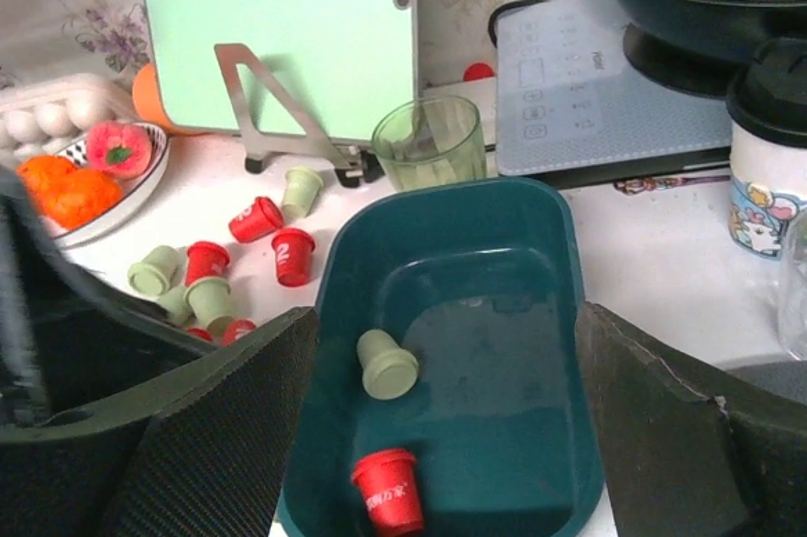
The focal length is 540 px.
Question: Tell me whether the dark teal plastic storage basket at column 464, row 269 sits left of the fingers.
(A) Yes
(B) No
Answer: (B)

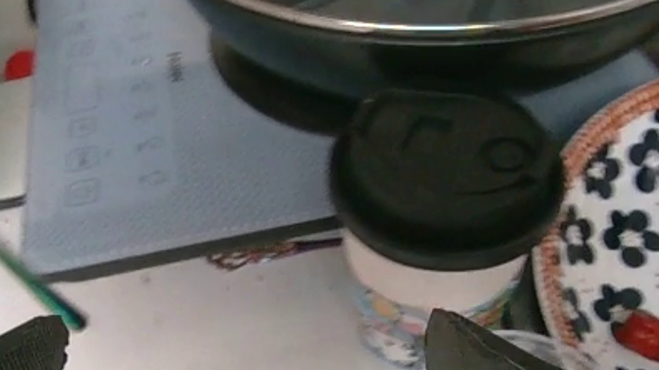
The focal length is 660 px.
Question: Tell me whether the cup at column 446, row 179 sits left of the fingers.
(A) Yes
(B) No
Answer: (B)

